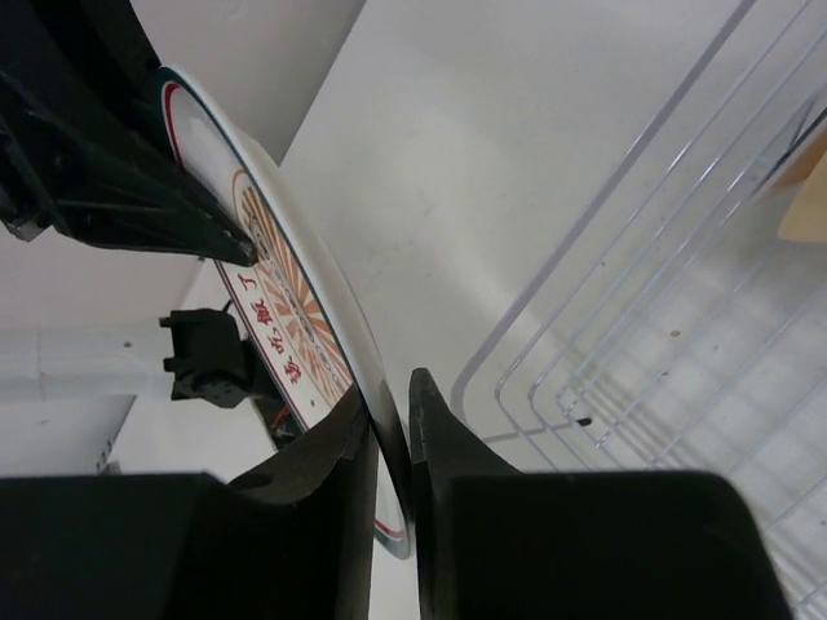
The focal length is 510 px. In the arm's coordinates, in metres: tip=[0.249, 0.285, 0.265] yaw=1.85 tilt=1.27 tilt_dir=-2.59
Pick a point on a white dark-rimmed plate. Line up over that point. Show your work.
White dark-rimmed plate: pixel (300, 310)
Going straight down, the gripper lands at: (657, 424)
Error right in the picture ≈ -0.064 m
Error up in the picture ≈ 0.037 m
Picture right, in the arm's axes = (cos(yaw), sin(yaw)) = (cos(1.85), sin(1.85)) = (-0.276, 0.961)
Picture up, in the arm's axes = (-sin(yaw), cos(yaw)) = (-0.961, -0.276)
Move = error right * picture right + error up * picture up = -0.064 * (-0.276, 0.961) + 0.037 * (-0.961, -0.276) = (-0.018, -0.072) m
Goal = tip + move = (0.249, 0.285) + (-0.018, -0.072) = (0.231, 0.213) m
Distance to move = sqrt((-0.018)^2 + (-0.072)^2) = 0.074 m
Lined up before moving (within 0.02 m)? 0.074 >= 0.02, so no
